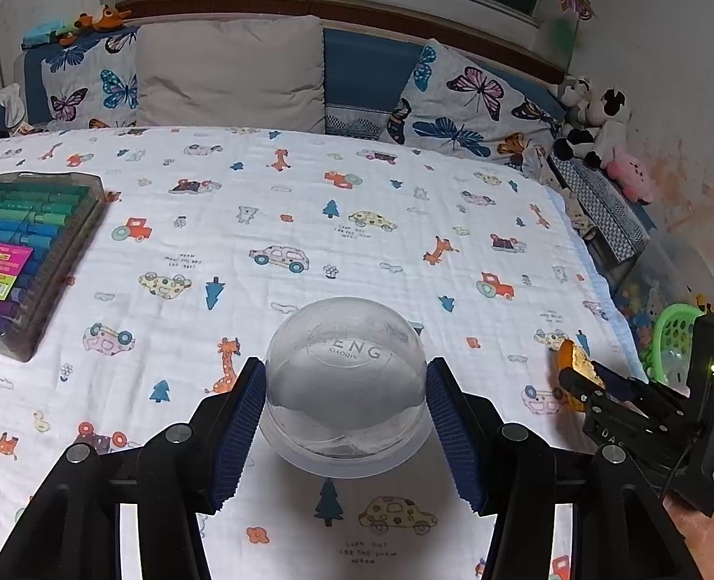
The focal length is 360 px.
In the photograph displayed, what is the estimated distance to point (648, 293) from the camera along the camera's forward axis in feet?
2.391

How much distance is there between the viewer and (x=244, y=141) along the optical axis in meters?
0.437

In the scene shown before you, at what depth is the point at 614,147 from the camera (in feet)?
3.177

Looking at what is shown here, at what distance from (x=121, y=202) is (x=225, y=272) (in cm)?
16.6

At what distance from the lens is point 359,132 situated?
1126 millimetres

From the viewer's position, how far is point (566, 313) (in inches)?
13.86

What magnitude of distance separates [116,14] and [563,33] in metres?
1.909

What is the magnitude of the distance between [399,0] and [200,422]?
6.406ft

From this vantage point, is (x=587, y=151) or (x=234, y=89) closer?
(x=234, y=89)

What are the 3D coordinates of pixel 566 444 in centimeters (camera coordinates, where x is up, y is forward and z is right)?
(-13.4, 25.0, 18.1)

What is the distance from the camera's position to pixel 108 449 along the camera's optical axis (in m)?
0.180

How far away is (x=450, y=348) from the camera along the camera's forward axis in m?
0.293

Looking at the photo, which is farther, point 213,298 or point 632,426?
point 213,298

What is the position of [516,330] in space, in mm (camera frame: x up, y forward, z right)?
(-40, 321, 154)

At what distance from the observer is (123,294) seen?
0.260 metres

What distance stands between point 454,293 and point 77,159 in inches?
20.11

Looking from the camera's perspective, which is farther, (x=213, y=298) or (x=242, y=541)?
(x=213, y=298)
